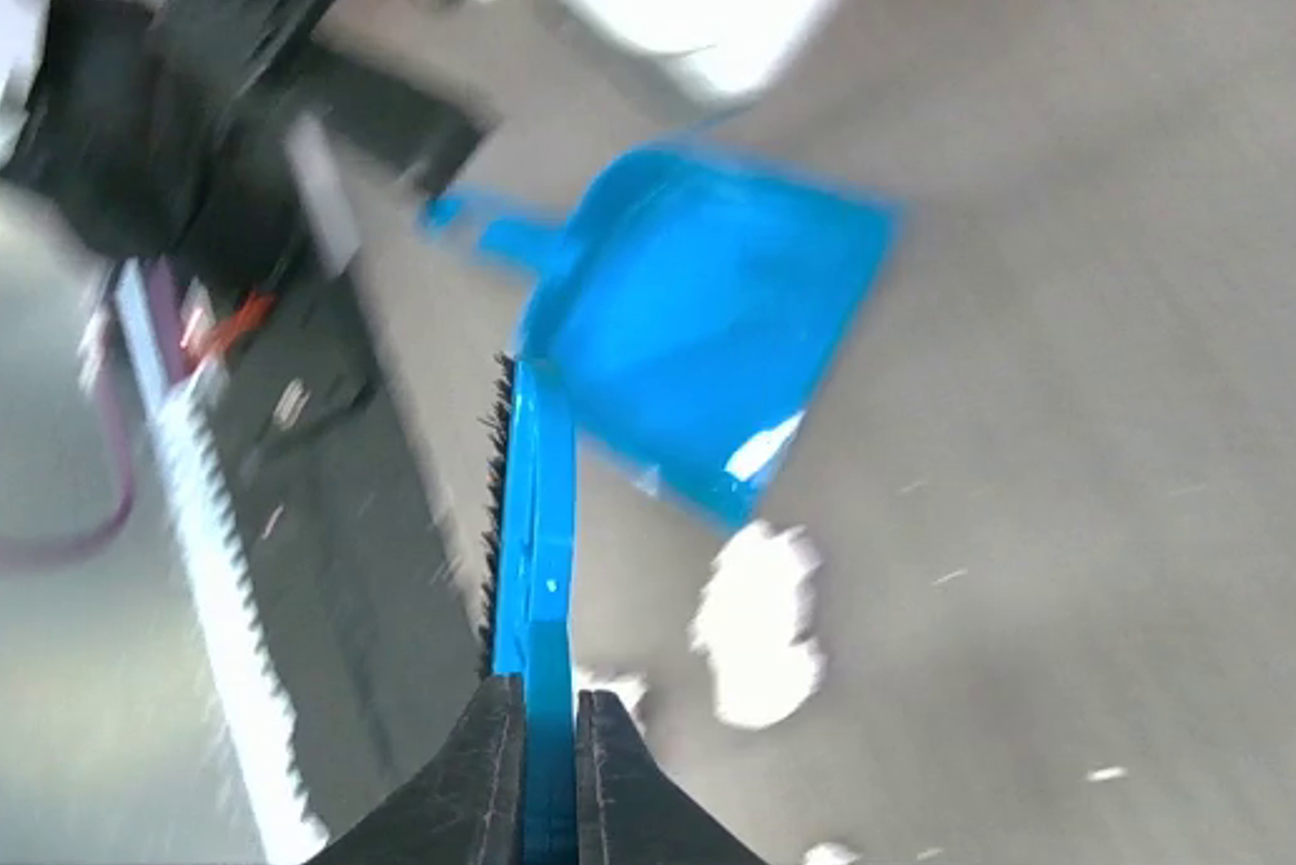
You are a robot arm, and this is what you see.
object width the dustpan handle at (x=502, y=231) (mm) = 29
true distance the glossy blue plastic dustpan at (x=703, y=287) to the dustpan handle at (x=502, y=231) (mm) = 92
